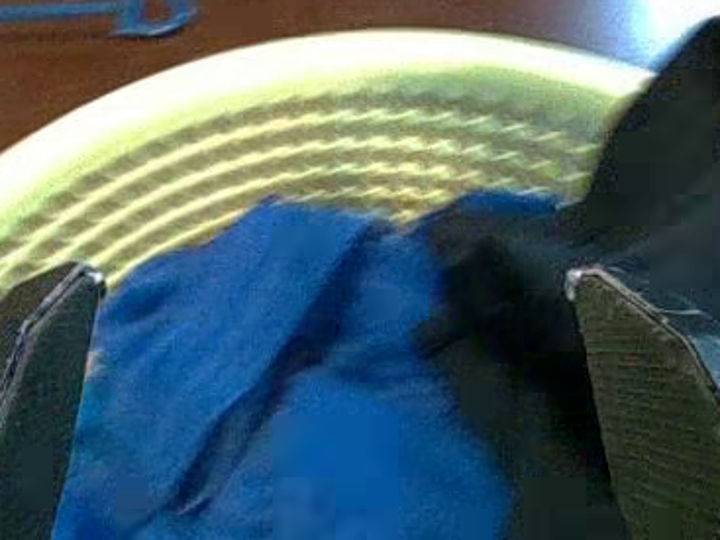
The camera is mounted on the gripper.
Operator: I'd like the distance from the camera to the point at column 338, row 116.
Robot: approximately 26.4 centimetres
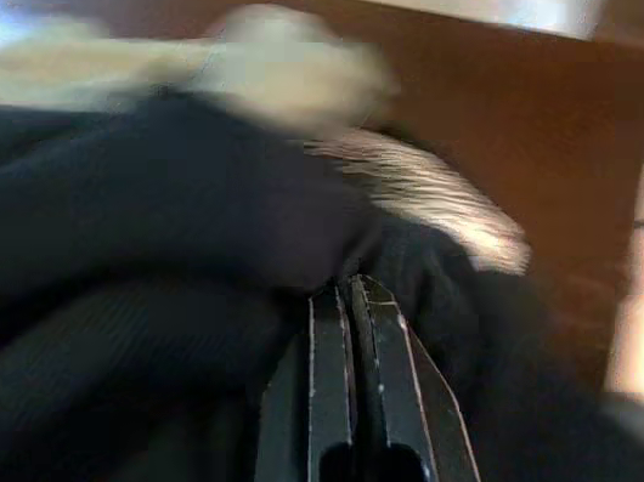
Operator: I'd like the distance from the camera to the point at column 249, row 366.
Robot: approximately 7.8 centimetres
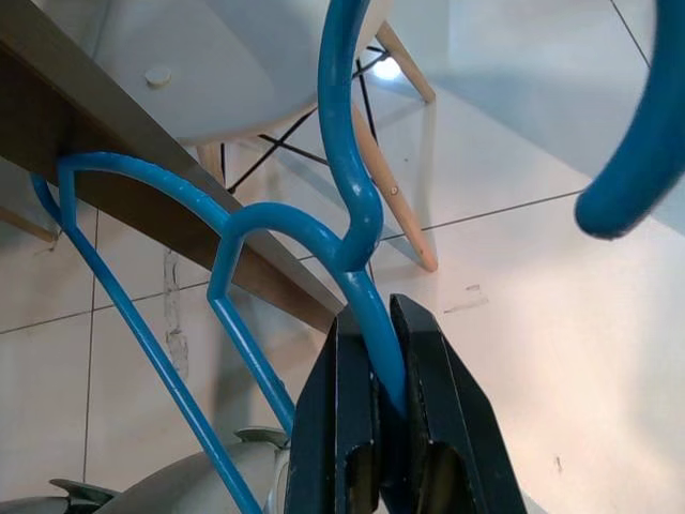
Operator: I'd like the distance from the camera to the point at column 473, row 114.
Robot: approximately 81.7 centimetres
